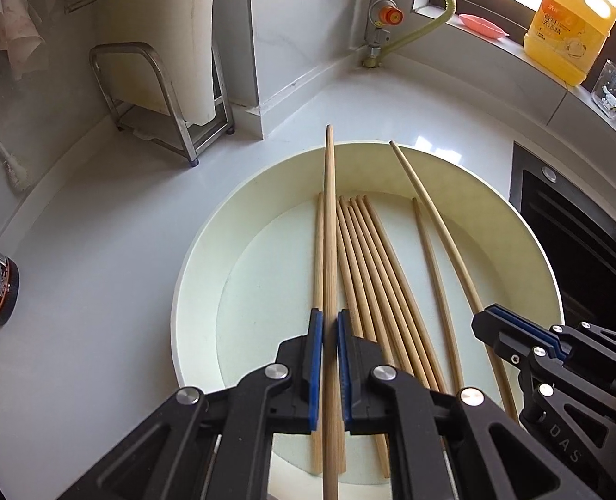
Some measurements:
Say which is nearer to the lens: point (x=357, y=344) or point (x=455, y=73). point (x=357, y=344)
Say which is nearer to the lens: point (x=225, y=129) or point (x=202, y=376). point (x=202, y=376)
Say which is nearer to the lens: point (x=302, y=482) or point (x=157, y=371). point (x=302, y=482)
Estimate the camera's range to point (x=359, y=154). 237 mm
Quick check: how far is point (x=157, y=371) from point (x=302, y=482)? 156 mm
